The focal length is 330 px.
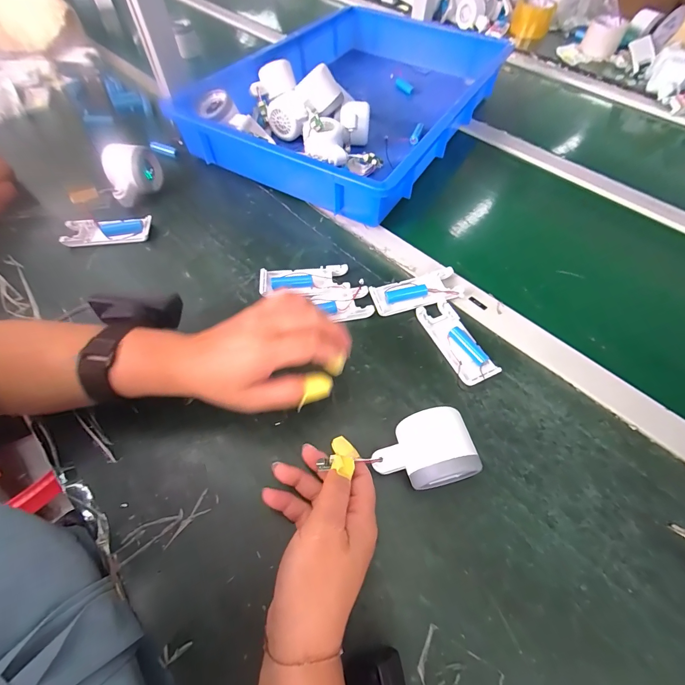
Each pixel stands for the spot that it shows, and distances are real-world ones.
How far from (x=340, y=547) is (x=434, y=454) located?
0.10 metres

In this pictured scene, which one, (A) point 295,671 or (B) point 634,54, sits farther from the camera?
(B) point 634,54

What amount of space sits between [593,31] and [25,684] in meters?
1.29

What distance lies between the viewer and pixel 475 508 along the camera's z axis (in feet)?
0.93

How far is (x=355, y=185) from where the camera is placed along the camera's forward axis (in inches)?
15.45

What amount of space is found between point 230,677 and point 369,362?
269 millimetres

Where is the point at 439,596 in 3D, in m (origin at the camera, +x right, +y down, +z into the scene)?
(0.075, 0.196, 0.253)

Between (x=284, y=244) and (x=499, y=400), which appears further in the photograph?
(x=284, y=244)

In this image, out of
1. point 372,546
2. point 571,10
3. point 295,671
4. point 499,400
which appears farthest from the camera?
point 571,10

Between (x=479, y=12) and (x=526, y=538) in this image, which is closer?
(x=526, y=538)

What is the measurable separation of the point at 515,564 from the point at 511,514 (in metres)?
0.04

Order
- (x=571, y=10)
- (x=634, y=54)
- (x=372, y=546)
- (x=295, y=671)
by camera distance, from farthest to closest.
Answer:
(x=571, y=10), (x=634, y=54), (x=372, y=546), (x=295, y=671)

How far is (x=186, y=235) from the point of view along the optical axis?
45.0 cm

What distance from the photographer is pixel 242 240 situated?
1.459ft

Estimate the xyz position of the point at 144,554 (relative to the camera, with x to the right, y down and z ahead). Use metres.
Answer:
(-0.157, 0.168, 0.264)

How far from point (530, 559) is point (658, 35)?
3.593ft

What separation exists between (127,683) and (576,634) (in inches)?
12.54

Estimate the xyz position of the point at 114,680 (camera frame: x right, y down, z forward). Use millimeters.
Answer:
(-149, 221, 217)

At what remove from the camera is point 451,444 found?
0.871 feet

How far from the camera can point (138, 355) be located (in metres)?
0.27

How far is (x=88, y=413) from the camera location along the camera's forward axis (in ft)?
1.05

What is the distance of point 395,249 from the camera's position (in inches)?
17.37

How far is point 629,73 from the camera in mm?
731
